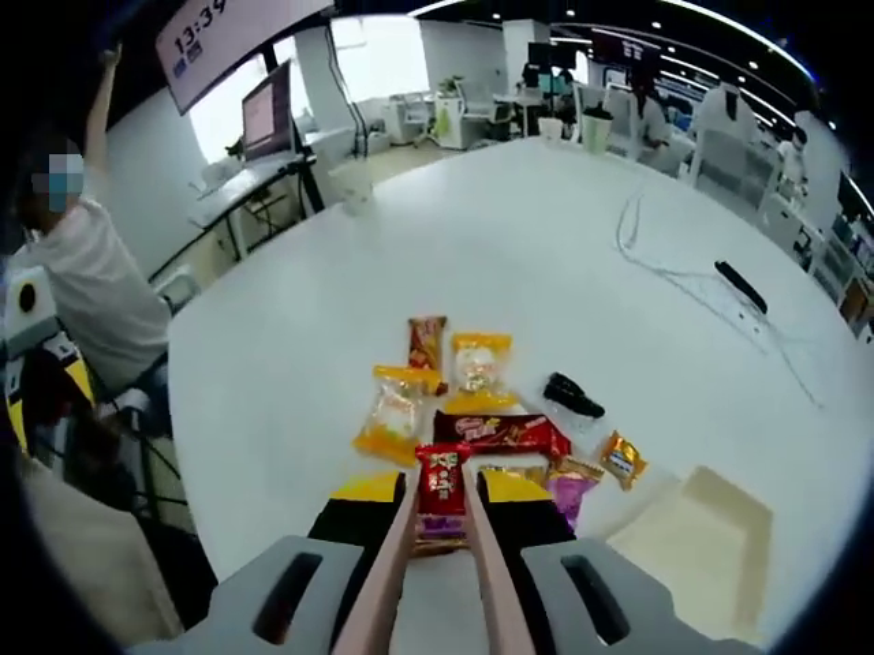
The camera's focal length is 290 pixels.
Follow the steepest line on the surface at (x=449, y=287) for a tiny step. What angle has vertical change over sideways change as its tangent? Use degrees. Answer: 0°
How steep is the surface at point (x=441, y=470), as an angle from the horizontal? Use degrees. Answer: 31°
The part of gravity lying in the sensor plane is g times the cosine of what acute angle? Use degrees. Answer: 48°
